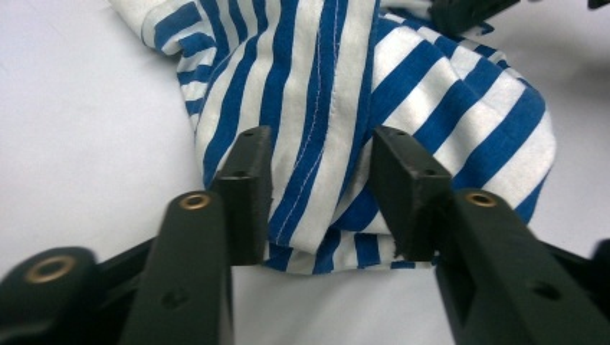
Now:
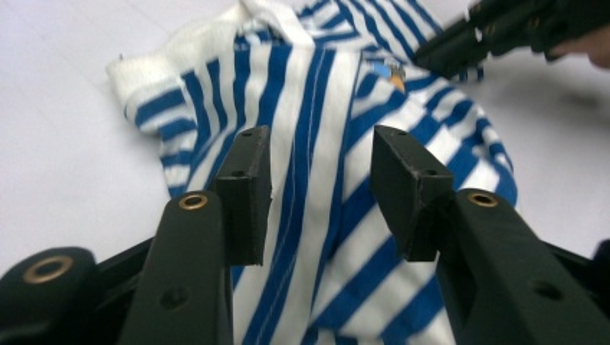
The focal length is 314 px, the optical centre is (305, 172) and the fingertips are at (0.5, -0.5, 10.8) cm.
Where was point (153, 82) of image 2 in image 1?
[163, 2]
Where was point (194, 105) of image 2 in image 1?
[210, 20]
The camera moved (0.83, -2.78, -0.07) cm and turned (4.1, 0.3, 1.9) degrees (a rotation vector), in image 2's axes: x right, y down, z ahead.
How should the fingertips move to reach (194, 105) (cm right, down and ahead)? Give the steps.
Match in image 1: (210, 20)
Lens distortion: small
Corrected for the turn = (210, 20) rotated by (-4.1, -0.3, -1.9) degrees = (207, 50)
Shift in y = 50 - 105 = -55 px
Pixels from centre = 50 - 172 = -122 px
Depth = (focal length * move down - pixels from centre * move ahead) / shift = (314 * (-2.78) - (-122) * (-0.07)) / (-55) = (-872.92 - 8.54) / (-55) = -881.46 / (-55) = 16.0 cm
Right of the camera = (x - centre x) * depth / focal length = (194 - 305) * 16.0 / 314 = -5.7 cm
Down from the camera = (y - centre y) * depth / focal length = (105 - 172) * 16.0 / 314 = -3.4 cm
From the fingertips = (right, down, depth) - fingertips = (-5.7, -3.4, 16.0) - (0.5, -0.5, 10.8) = (-6.2, -2.9, 5.2) cm
Between the fingers? no
